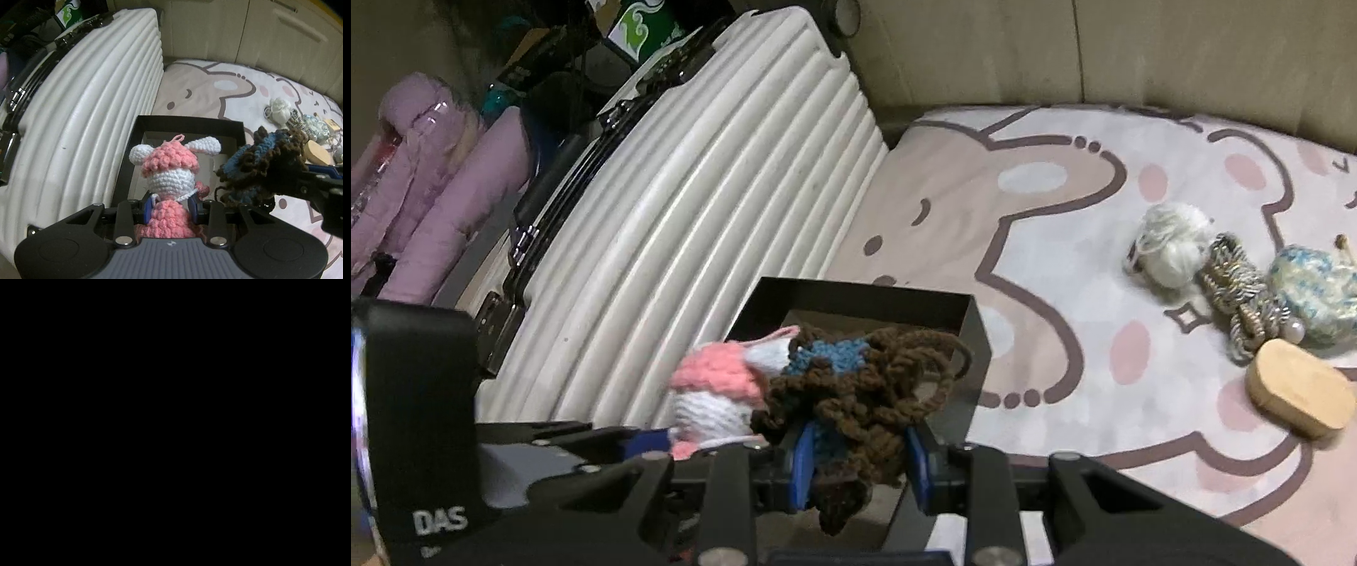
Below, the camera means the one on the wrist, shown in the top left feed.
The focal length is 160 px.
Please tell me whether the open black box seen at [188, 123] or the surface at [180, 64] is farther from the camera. the surface at [180, 64]
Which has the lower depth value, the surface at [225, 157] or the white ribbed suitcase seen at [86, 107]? the white ribbed suitcase seen at [86, 107]
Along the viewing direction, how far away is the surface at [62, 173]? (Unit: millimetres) 97 mm
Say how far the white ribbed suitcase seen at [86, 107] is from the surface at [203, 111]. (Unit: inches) 10.0 in
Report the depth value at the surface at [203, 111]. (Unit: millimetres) 334 mm
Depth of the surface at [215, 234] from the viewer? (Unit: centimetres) 6.4 cm
